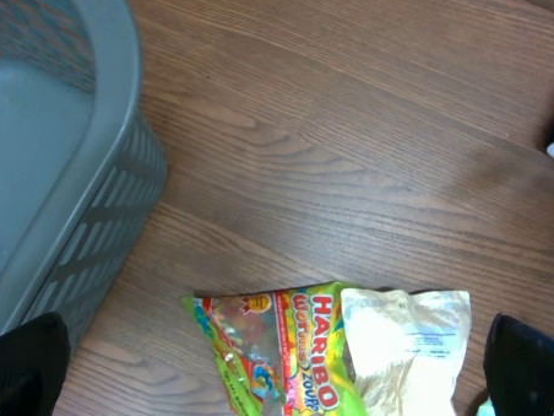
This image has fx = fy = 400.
In a straight line, how far is the candy bag at [275, 330] from the fingertips (inches)?
=> I estimate 12.2 in.
you're the gripper. is the basket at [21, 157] less than 30 in from your fingertips? (Y/N)
=> Y
How far is the pale pouch from where the fingertips are (inches)?
=> I'd put it at 12.9 in.
